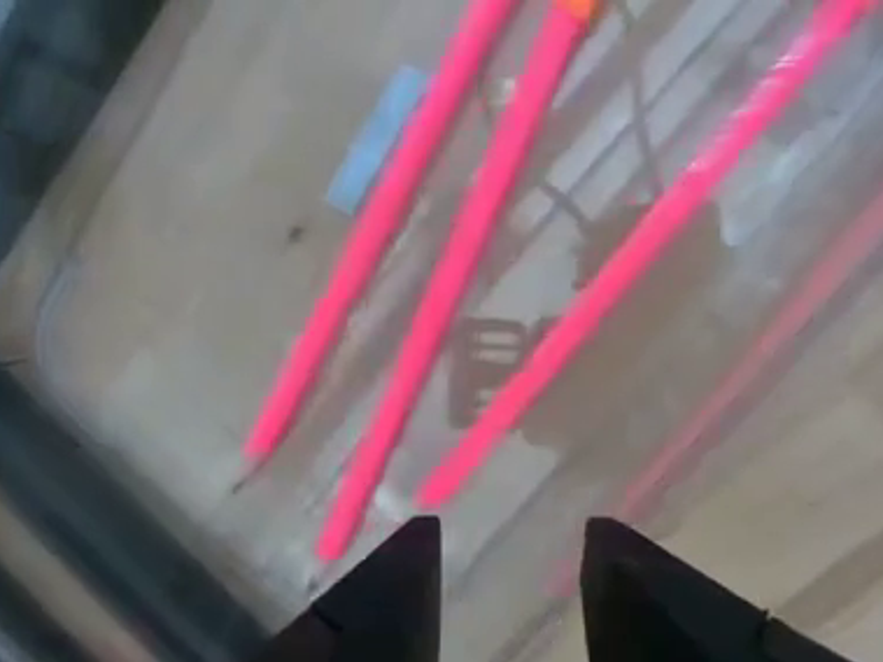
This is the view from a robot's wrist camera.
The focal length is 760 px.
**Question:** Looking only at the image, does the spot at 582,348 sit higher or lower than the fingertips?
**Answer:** higher

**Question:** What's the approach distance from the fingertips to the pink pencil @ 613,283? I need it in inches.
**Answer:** 3.6 inches

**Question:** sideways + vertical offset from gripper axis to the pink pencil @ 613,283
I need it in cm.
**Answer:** 3.1 centimetres to the right, 2.5 centimetres up

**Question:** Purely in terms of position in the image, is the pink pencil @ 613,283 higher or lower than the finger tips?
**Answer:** higher

